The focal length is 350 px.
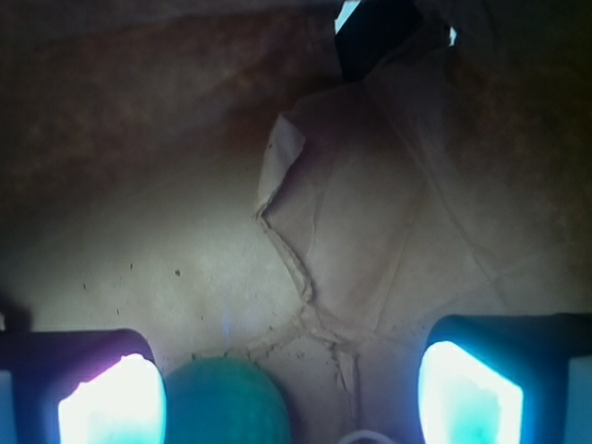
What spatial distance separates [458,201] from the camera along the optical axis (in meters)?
0.117

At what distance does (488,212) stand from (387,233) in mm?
33

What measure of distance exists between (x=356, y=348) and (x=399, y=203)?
0.164ft

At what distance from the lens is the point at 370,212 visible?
0.396ft

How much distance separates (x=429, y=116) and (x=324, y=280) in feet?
0.219

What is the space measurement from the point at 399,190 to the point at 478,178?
26 mm

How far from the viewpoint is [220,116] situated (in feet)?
0.429

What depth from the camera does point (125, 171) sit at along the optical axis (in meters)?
0.128

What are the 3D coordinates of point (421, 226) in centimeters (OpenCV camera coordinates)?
(4.2, 0.2, 11.8)

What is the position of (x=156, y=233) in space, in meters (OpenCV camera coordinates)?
(-0.050, 0.004, 0.124)

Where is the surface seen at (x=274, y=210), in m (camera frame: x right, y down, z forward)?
(-0.007, -0.004, 0.123)

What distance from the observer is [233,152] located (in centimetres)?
12.8

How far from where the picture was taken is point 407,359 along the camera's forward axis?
0.356 feet

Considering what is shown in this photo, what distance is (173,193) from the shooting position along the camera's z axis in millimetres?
126

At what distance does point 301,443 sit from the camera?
0.339ft

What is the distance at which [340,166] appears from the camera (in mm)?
124

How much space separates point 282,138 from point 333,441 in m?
0.097

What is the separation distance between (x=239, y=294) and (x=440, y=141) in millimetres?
86
